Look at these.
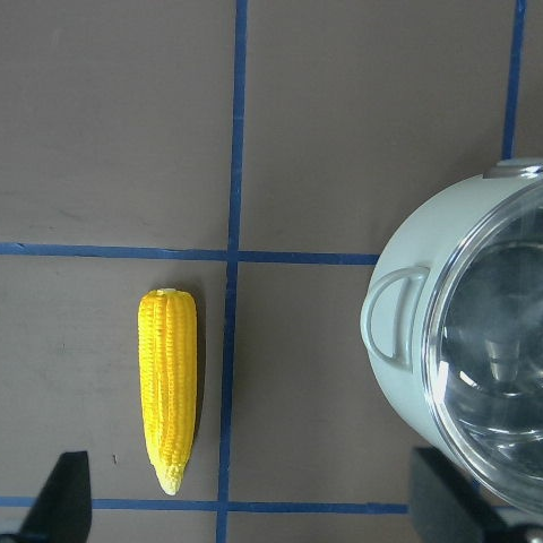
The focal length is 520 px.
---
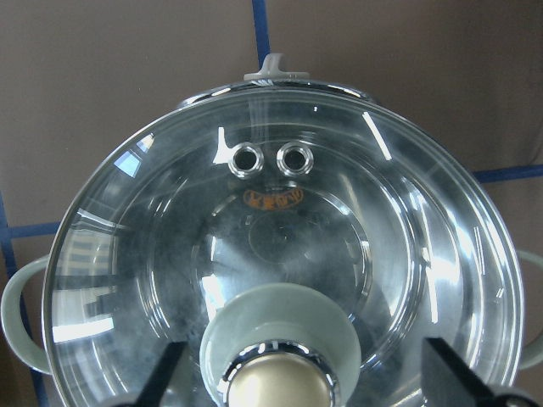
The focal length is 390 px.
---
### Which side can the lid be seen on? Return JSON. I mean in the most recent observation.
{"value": "right"}

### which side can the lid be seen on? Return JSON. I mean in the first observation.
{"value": "right"}

